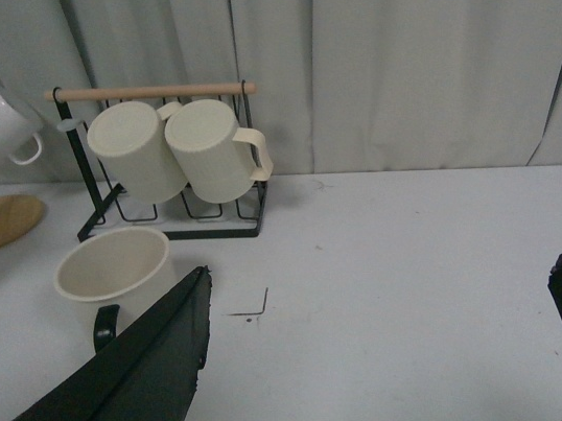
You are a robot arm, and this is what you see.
(1) What's the along-axis gap between the gripper tips and the cup located at (x=209, y=144)?
(A) 72 mm
(B) 35 mm
(C) 302 mm
(D) 147 mm
Solution: (C)
(2) Which way is the cup located at (x=209, y=144), left or right of the gripper jaws?
(A) right
(B) left
Solution: (B)
